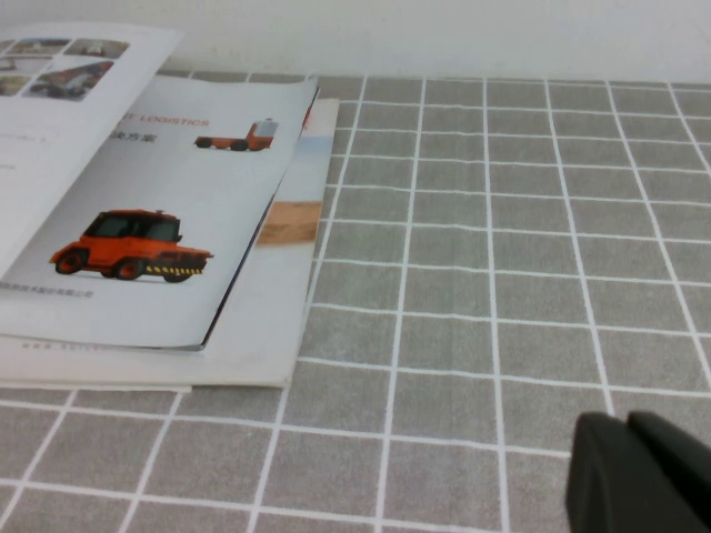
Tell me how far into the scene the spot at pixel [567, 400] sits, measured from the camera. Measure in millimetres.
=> Close to 309mm.
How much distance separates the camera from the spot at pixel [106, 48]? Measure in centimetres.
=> That's 47.2cm.
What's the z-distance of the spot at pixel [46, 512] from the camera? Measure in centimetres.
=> It's about 26.7cm away.
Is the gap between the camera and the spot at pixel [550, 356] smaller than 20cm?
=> Nope
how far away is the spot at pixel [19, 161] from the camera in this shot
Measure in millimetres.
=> Maybe 367mm.
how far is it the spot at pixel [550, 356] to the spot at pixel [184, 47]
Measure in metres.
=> About 0.397m.
